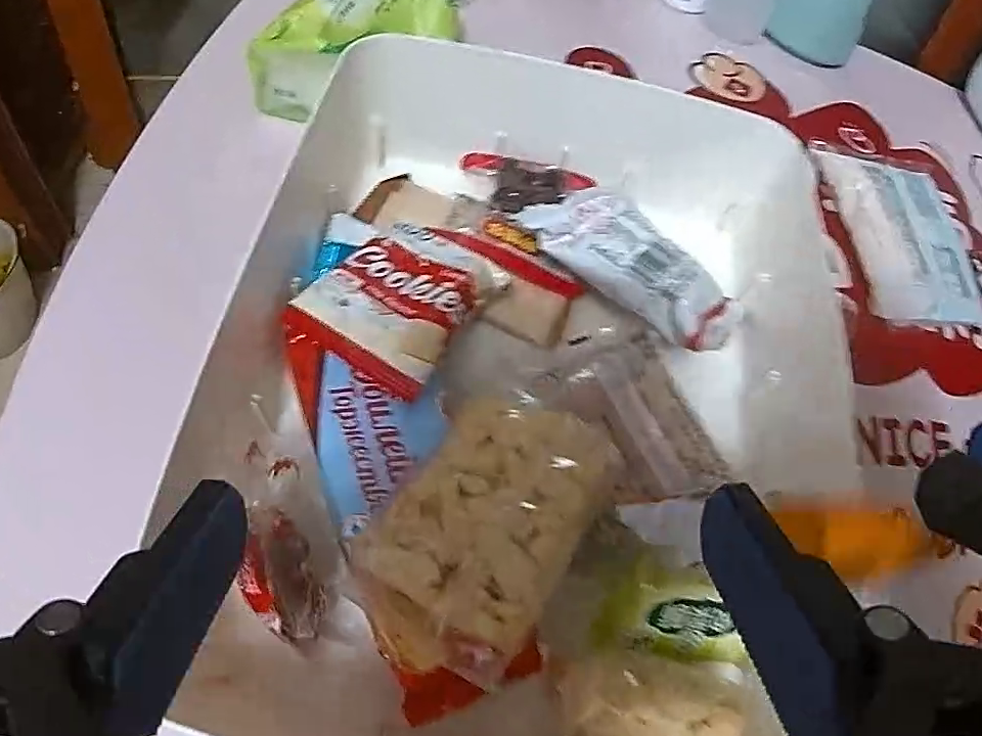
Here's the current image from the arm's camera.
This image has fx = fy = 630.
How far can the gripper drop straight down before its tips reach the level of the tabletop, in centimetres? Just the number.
14.4

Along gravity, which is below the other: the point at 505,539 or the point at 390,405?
point at 390,405

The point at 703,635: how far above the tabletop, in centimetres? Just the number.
2.4

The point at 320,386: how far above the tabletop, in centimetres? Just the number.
4.2

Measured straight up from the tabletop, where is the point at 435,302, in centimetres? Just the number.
5.4

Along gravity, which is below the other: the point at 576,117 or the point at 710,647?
point at 710,647

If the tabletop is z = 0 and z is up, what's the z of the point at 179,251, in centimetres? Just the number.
0.0

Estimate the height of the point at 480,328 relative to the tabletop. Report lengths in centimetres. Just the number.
0.0

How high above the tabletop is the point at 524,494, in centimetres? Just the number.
6.8

